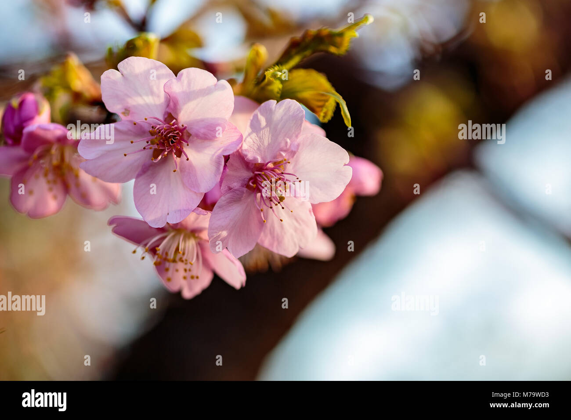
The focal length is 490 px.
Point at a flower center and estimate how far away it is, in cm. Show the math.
Pixel: (175, 252)
Edges: (144, 241), (201, 262)
Span in pixels = √((201 − 144)² + (262 − 241)²) = 61 px
Physical span ≈ 1.3 cm
Depth = focal length × physical span ÷ span in pixels = 490 × 1.3 ÷ 61 = 10.4 cm
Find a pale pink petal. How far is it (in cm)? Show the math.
Pixel: (116, 151)
Edges: (81, 167), (149, 135)
Span in pixels = √((149 − 81)² + (167 − 135)²) = 75 px
Physical span ≈ 1.4 cm
Depth = focal length × physical span ÷ span in pixels = 490 × 1.4 ÷ 75 = 9.1 cm
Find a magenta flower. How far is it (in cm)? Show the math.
Pixel: (163, 136)
Edges: (163, 64), (163, 225)
Span in pixels = 225 − 64 = 161 px
Physical span ≈ 3.0 cm
Depth = focal length × physical span ÷ span in pixels = 490 × 3.0 ÷ 161 = 9.1 cm
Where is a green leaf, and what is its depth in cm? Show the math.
Pixel: (301, 77)
Edges: (236, 93), (371, 20)
Span in pixels = √((371 − 236)² + (93 − 20)²) = 153 px
Physical span ≈ 3.1 cm
Depth = focal length × physical span ÷ span in pixels = 490 × 3.1 ÷ 153 = 9.9 cm
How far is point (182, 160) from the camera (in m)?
0.091
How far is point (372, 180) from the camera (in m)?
0.133
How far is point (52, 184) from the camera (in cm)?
12.2
